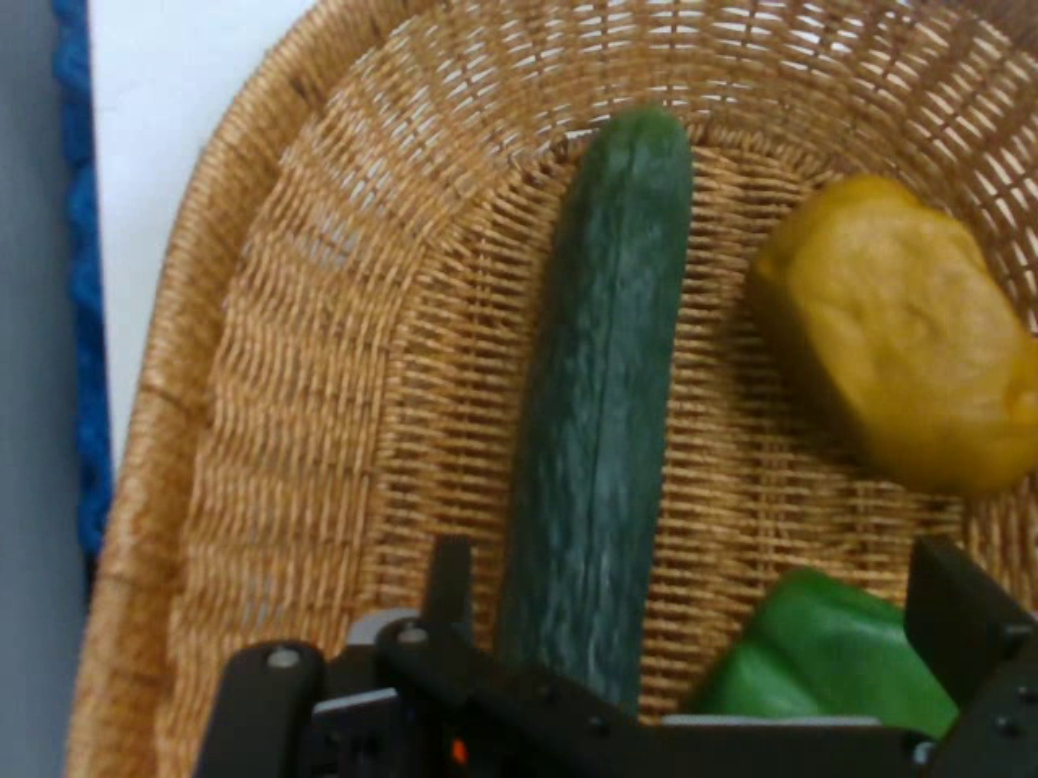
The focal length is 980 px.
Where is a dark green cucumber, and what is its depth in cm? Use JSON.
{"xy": [599, 406], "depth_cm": 24.6}
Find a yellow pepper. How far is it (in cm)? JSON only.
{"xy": [896, 339], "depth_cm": 24.7}
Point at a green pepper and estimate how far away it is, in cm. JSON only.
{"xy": [832, 652], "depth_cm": 21.8}
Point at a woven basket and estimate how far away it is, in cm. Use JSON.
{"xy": [274, 342], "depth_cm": 28.8}
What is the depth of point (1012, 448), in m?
0.241
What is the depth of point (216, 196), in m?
0.262
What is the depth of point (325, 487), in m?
0.292
